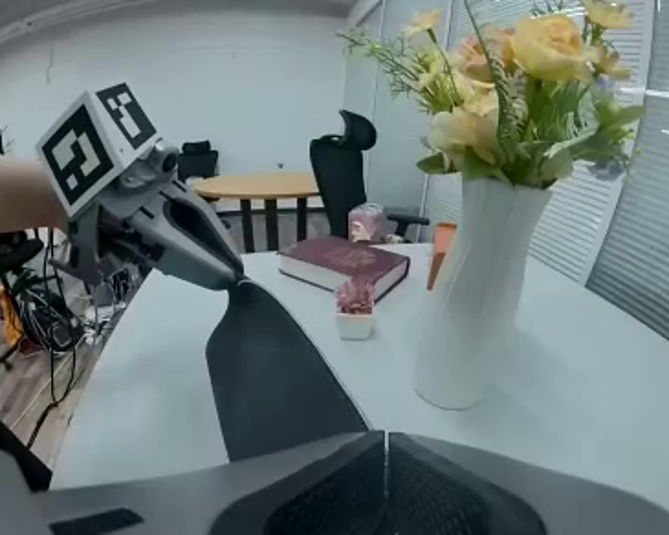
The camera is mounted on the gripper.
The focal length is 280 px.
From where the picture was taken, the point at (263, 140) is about 339cm away.
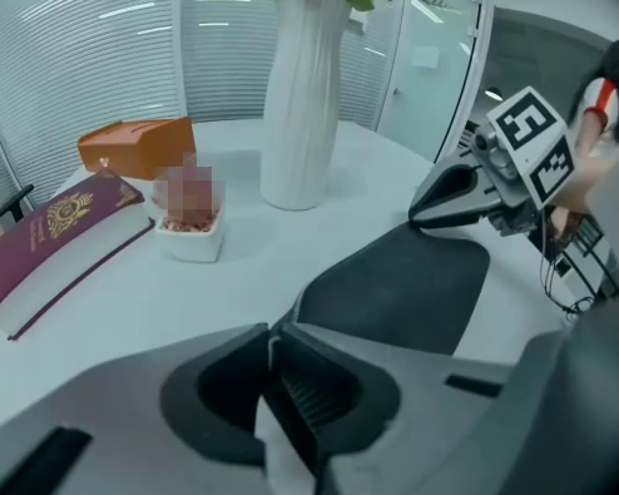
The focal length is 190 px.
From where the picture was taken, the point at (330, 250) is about 21cm away.
